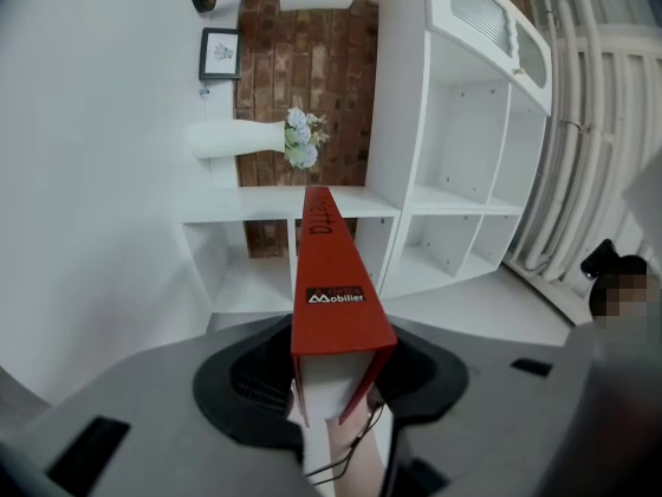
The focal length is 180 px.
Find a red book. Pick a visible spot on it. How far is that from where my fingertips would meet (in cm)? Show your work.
Where the fingertips would meet: pixel (342, 307), depth ≈ 11.0 cm
Red book: pixel (343, 335), depth ≈ 7.1 cm
Ahead = object depth - fingertip depth = 7.1 - 11.0 = -3.9 cm
Right of the fingertips ≈ -0.2 cm
Down from the fingertips ≈ -0.5 cm
Total distance = √(ahead² + right² + down²) = √((-3.9)² + (-0.2)² + (-0.5)²) = 3.9 cm
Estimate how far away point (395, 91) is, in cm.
37.3
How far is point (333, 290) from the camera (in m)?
0.095
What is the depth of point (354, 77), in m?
0.498
